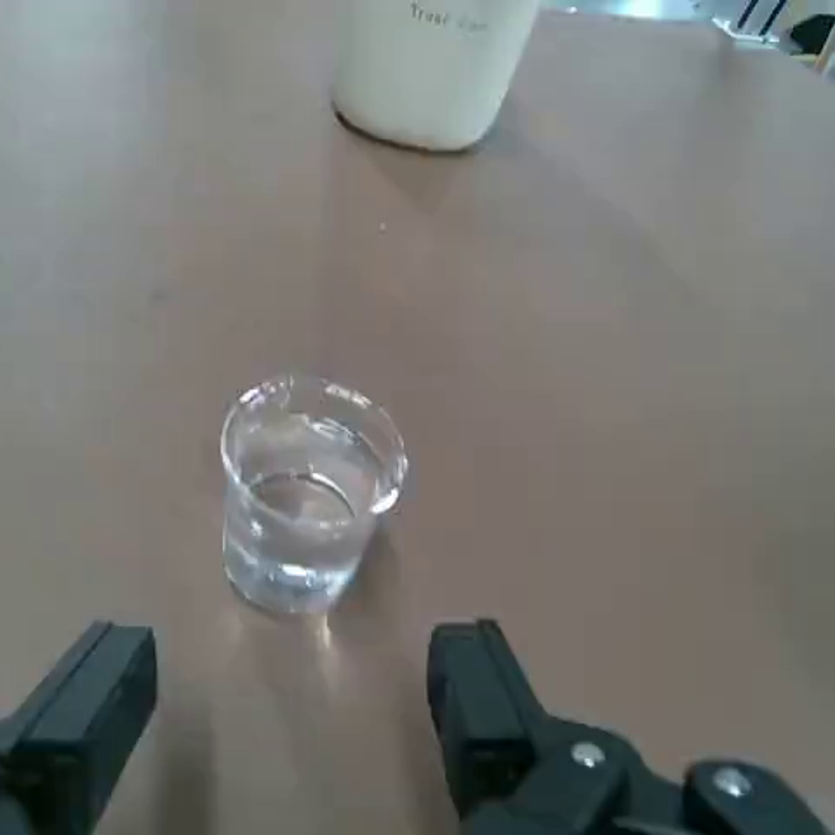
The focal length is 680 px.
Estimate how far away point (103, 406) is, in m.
0.297
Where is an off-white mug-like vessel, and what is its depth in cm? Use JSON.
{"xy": [435, 60], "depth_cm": 43.0}
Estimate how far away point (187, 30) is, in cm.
55.1
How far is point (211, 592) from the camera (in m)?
0.251
